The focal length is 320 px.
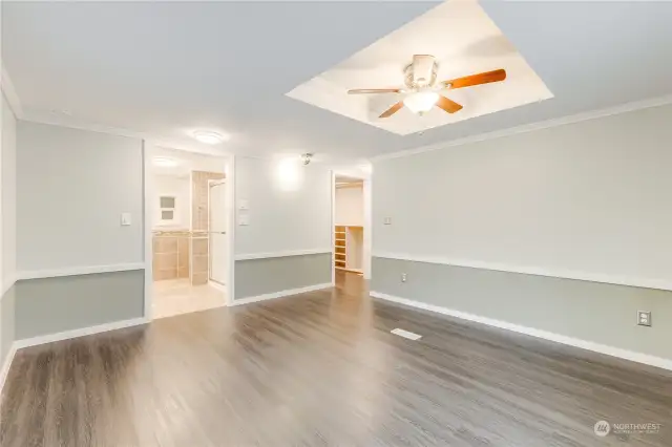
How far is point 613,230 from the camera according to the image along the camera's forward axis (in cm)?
287

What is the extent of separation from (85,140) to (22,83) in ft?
3.50

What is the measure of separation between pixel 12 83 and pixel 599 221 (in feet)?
16.4

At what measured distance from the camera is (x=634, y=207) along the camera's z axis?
2.77 meters

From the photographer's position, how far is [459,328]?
3.60m

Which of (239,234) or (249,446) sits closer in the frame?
(249,446)

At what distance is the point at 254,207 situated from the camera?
189 inches

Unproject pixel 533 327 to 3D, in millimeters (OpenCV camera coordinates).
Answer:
(2105, 1111, 3359)

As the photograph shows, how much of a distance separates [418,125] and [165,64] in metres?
2.61

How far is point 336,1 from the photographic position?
1.46 meters

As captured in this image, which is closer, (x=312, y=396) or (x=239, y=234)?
(x=312, y=396)

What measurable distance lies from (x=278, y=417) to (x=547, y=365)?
2.27m

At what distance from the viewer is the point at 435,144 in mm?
4195

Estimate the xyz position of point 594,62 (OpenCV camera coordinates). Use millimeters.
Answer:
(1680, -1046, 2051)

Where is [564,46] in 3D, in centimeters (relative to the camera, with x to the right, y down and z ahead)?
(135, -104, 186)

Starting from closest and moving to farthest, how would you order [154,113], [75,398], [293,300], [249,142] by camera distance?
[75,398]
[154,113]
[249,142]
[293,300]

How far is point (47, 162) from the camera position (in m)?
3.12

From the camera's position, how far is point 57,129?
3164mm

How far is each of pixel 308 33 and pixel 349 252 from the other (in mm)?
6258

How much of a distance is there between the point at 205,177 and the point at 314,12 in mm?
5314

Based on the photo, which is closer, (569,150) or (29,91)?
(29,91)

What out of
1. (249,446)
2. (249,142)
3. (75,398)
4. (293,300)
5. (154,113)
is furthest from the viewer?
(293,300)

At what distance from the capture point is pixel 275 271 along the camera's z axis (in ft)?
16.5
